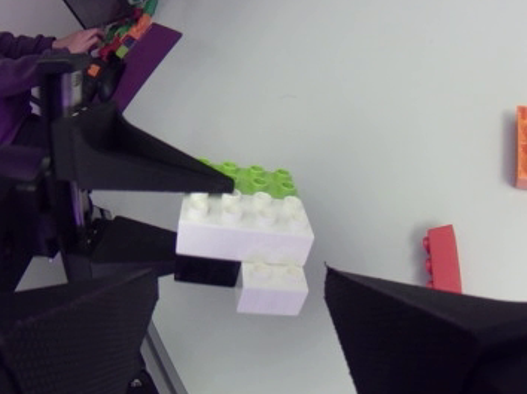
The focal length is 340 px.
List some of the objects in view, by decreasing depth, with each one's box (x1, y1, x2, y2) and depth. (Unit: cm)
purple panel: [112, 24, 182, 110]; 72.4 cm
orange toy brick: [423, 225, 461, 293]; 19.4 cm

